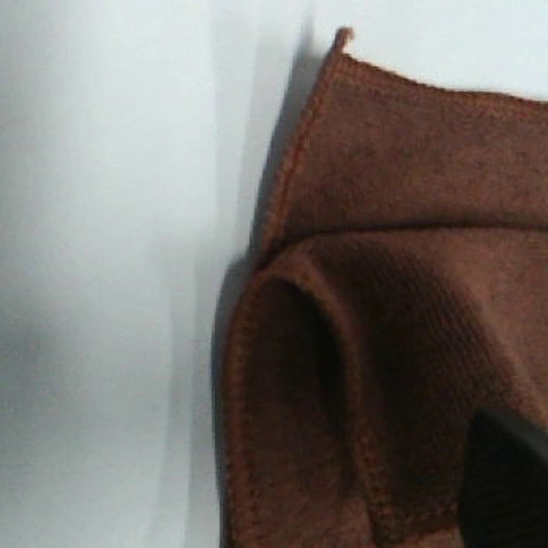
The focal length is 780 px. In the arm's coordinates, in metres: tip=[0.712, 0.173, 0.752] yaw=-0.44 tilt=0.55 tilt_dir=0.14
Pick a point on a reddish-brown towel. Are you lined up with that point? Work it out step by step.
Reddish-brown towel: pixel (472, 248)
Going straight down, the gripper lands at: (140, 426)
Error right in the picture ≈ 0.075 m
Error up in the picture ≈ 0.033 m
Picture right, in the arm's axes = (cos(yaw), sin(yaw)) = (cos(-0.44), sin(-0.44)) = (0.905, -0.426)
Picture up, in the arm's axes = (-sin(yaw), cos(yaw)) = (0.426, 0.905)
Move = error right × picture right + error up × picture up = 0.075 × (0.905, -0.426) + 0.033 × (0.426, 0.905) = (0.082, -0.002) m
Goal = tip + move = (0.712, 0.173) + (0.082, -0.002) = (0.794, 0.171) m
Distance to move = √(0.082² + (-0.002)²) = 0.082 m
Lined up (within 0.02 m)? 0.082 ≥ 0.02, so no
